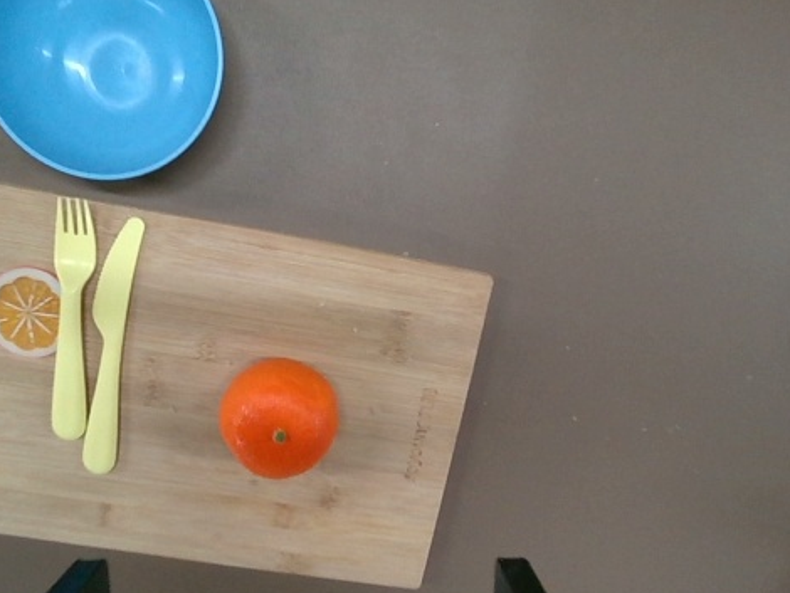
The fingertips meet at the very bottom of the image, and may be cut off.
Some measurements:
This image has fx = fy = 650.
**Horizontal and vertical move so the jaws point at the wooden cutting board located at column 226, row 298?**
0.068 m to the left, then 0.057 m up.

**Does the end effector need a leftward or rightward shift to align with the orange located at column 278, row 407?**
Left.

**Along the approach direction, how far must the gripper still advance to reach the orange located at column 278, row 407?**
Roughly 0.223 m.

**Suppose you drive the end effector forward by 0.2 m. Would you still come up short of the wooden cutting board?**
Yep.

